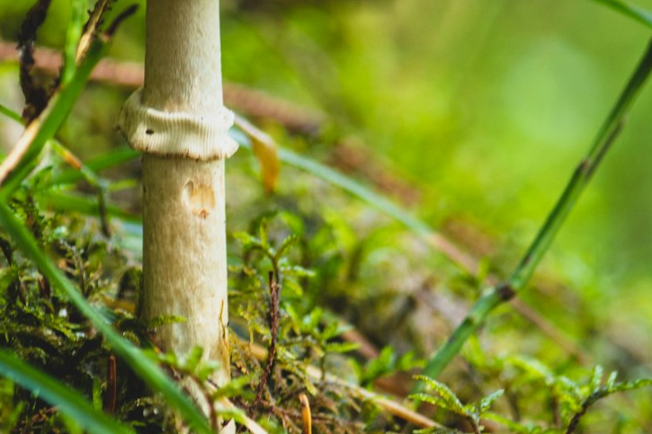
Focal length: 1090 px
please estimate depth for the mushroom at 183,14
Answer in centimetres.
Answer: Around 19.5 centimetres
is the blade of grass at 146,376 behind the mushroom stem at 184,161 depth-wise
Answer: No
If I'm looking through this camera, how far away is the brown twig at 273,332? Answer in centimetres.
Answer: Around 20.1 centimetres
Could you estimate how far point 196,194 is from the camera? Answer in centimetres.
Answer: Around 20.0 centimetres
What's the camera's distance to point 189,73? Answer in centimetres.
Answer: Around 19.6 centimetres
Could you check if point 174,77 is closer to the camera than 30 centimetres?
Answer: Yes
